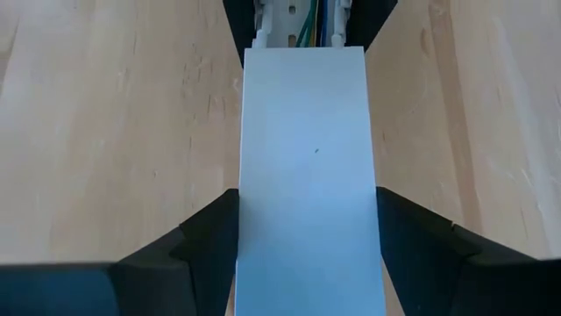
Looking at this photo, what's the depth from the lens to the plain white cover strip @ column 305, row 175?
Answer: 10.4 centimetres
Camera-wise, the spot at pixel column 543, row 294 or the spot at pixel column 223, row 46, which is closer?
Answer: the spot at pixel column 543, row 294
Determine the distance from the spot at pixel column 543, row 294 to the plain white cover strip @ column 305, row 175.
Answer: 7.0 centimetres
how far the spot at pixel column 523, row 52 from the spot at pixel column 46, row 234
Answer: 30.2 centimetres
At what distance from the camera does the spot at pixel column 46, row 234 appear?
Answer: 14.6 centimetres
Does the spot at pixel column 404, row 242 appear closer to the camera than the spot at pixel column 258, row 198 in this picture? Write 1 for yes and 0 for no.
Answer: 1
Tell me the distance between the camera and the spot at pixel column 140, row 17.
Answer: 18.1 centimetres
